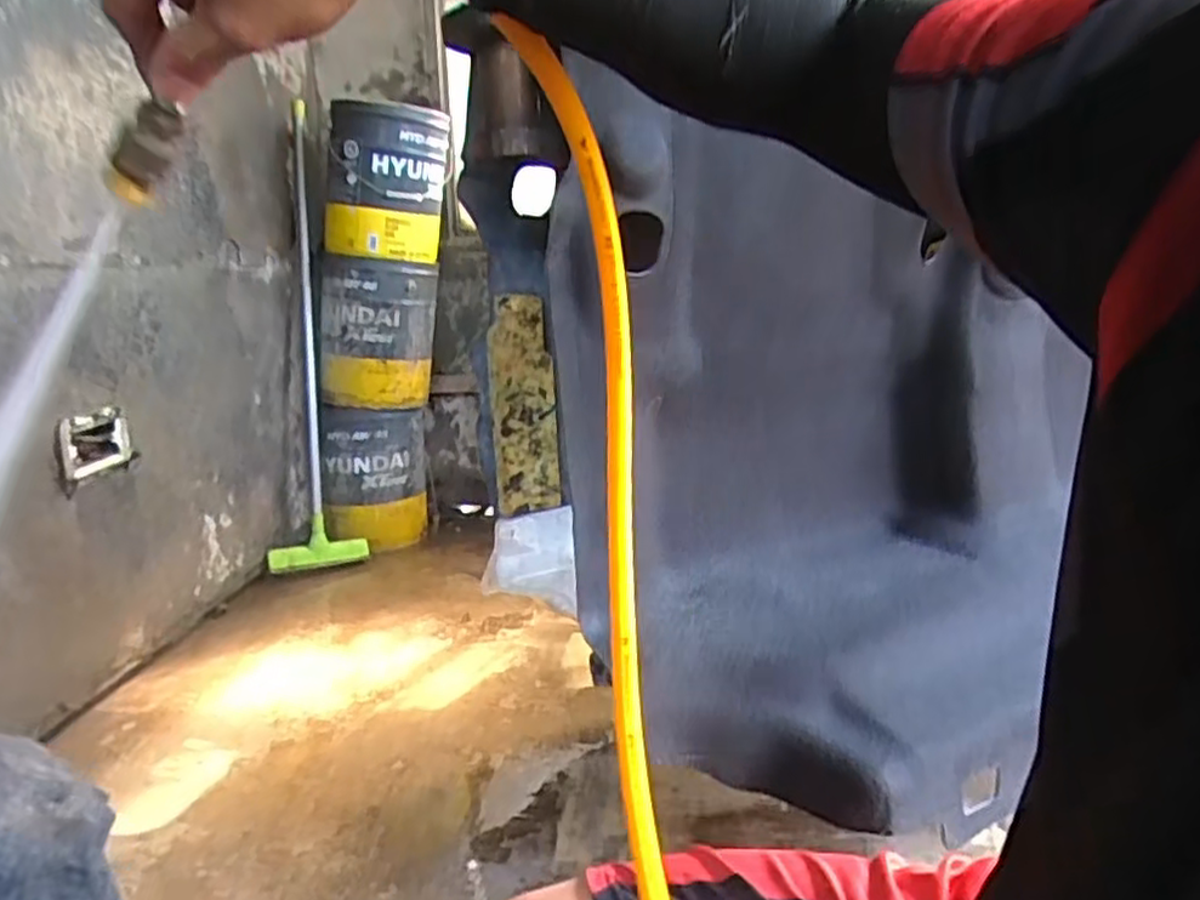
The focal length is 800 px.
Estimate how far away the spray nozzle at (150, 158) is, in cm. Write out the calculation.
Edge pixels: (172, 103), (117, 195)
True size ≈ 4.7 cm
Size in pixels = √((172 − 117)² + (195 − 103)²) = 107 px
Depth = focal length × true size ÷ size in pixels = 800 × 4.7 ÷ 107 = 35.1 cm
